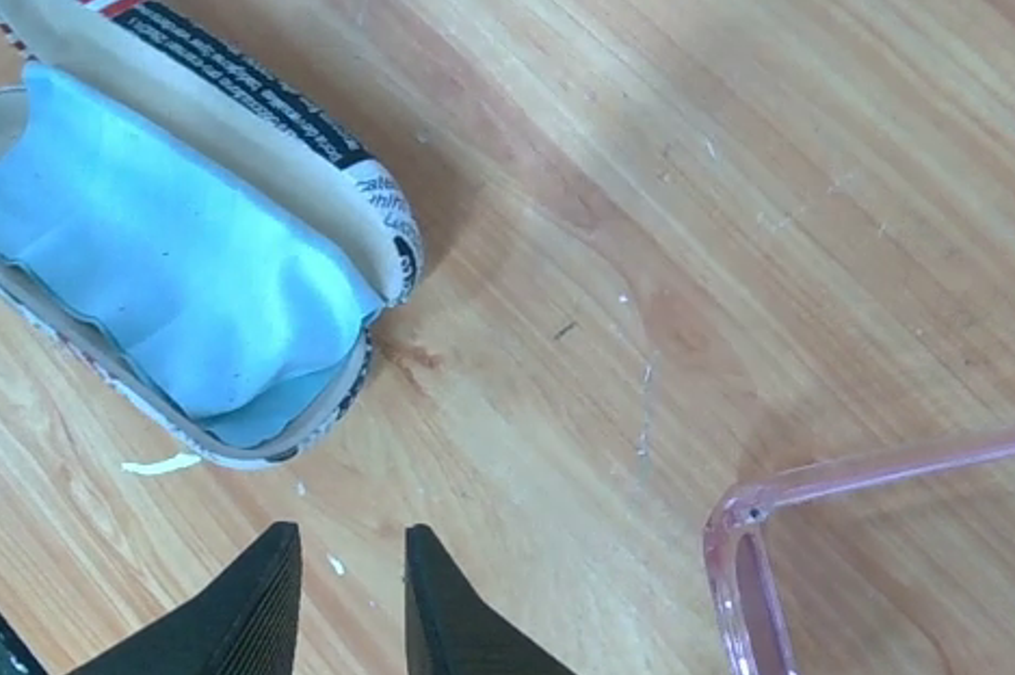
The light blue cloth near x=230, y=303 is roughly 5.6 cm across.
